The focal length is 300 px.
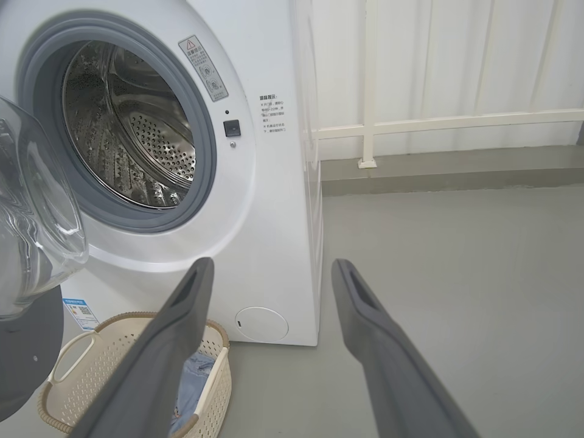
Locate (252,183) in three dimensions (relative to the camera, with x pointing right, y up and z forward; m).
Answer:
(-0.058, 0.052, 0.435)

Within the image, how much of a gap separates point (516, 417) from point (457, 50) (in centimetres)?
107.1

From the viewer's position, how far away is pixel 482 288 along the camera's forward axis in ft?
2.39

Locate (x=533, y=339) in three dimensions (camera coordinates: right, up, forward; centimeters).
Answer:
(46.4, -23.2, 59.7)

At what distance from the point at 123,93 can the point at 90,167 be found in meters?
0.25

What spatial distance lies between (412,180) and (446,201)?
0.482 feet

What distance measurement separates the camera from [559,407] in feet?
1.58

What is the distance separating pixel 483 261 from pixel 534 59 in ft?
2.45

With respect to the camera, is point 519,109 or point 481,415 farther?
point 519,109

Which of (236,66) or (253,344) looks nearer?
(236,66)

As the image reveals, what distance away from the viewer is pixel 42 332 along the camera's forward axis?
302mm

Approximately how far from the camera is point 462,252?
2.798 feet

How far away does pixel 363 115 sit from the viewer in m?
1.20

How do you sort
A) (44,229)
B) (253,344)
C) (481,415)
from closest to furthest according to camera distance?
(44,229)
(481,415)
(253,344)

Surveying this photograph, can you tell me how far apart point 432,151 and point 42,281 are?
54.41 inches

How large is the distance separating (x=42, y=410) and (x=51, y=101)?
475 millimetres

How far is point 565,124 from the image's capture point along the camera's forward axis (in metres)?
1.17

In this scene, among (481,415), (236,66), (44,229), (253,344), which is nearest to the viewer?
(44,229)

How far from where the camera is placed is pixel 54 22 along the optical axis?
0.34m

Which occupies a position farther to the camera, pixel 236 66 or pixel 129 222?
pixel 129 222

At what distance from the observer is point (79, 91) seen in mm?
504

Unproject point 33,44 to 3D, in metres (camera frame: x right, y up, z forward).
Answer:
(-0.348, 0.237, 0.353)

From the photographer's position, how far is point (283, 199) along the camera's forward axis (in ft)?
1.40
